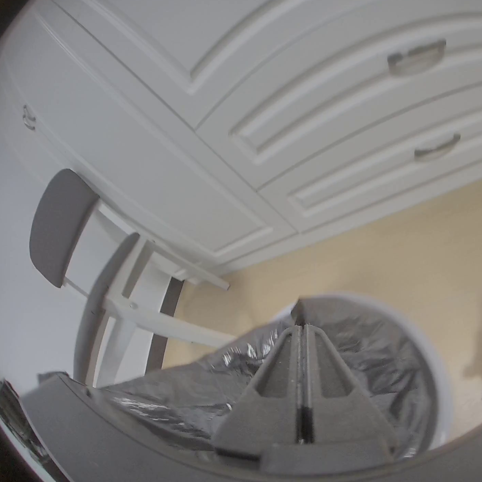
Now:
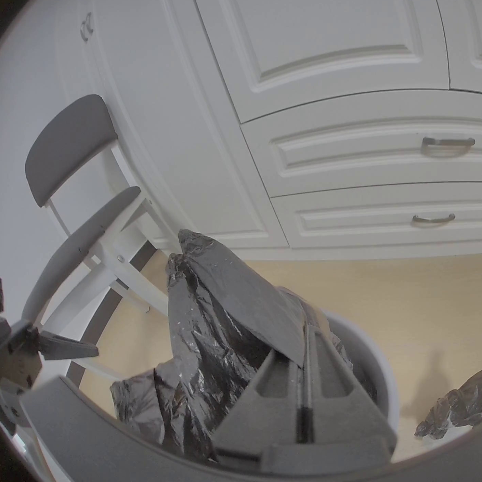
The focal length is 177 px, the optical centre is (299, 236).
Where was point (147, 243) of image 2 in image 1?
[172, 278]
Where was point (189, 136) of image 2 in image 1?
[156, 165]
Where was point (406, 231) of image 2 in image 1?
[413, 171]
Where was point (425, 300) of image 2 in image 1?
[460, 239]
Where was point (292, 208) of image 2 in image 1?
[282, 192]
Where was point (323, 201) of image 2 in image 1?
[310, 171]
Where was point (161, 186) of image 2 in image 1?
[157, 222]
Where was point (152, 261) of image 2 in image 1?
[183, 294]
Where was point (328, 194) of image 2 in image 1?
[312, 162]
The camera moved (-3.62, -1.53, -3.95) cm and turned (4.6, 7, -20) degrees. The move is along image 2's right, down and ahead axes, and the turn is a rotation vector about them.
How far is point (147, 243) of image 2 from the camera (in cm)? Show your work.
Same point in image 1: (172, 278)
Lens distortion: too large to triangulate
Estimated depth ≈ 90.2 cm
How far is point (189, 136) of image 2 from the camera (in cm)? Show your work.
Same point in image 1: (156, 165)
Lens distortion: too large to triangulate
Estimated depth ≈ 34.5 cm
